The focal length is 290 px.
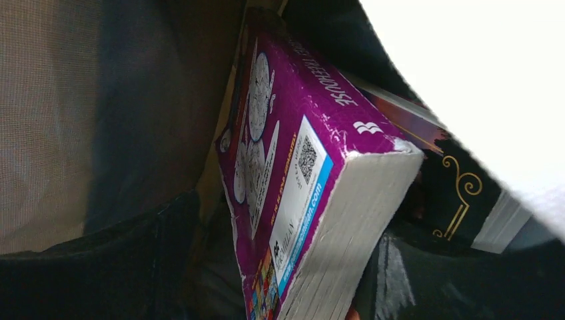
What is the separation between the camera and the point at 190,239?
14.0 cm

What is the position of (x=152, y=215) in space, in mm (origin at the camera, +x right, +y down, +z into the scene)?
(-48, 19, 105)

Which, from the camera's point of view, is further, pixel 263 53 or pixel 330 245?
pixel 263 53

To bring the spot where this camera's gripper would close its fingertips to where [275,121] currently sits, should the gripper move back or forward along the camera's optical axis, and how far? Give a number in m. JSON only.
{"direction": "back", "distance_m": 0.026}

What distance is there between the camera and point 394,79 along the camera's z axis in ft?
0.41

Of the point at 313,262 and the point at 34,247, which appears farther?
the point at 34,247

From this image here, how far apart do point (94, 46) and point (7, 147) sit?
1.91 inches

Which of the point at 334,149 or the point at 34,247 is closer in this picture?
the point at 334,149

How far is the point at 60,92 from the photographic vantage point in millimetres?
110

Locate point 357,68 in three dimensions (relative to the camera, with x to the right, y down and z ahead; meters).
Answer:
(0.036, -0.045, 0.138)

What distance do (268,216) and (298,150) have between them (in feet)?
0.12

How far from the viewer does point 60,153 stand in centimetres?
12.1

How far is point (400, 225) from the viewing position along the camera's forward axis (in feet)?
0.31

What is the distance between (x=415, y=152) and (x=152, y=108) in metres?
0.13

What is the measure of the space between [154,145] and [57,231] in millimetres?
62

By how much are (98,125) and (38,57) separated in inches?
1.41

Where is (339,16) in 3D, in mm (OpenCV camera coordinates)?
(29, -74, 146)

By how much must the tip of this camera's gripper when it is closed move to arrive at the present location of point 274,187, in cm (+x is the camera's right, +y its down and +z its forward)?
(0.4, -0.7, -3.0)

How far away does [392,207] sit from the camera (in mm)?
86

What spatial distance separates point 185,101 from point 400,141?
127mm

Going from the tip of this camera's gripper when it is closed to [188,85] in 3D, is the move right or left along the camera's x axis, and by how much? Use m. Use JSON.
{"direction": "left", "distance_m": 0.045}

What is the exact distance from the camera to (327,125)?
0.09 meters

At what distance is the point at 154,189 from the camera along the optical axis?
0.18 metres

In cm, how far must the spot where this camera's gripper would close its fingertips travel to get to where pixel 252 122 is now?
4.1

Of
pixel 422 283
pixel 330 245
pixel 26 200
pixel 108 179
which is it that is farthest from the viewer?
pixel 108 179

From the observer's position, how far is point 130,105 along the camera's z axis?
0.14 meters

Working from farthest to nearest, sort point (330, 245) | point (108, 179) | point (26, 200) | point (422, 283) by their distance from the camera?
point (108, 179) > point (26, 200) > point (330, 245) > point (422, 283)
